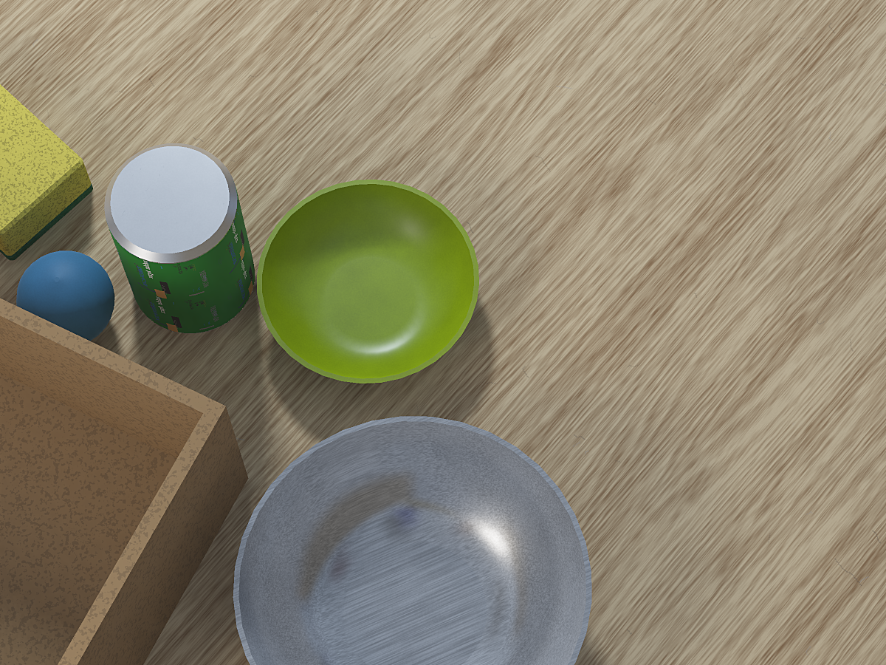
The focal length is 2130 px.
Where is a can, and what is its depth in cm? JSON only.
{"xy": [181, 237], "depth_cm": 117.1}
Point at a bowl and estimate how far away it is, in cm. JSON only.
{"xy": [368, 281], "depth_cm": 127.6}
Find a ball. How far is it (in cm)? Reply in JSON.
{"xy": [68, 292], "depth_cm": 122.0}
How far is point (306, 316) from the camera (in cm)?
126.5
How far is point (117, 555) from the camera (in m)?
1.214
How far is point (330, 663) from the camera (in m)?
1.183
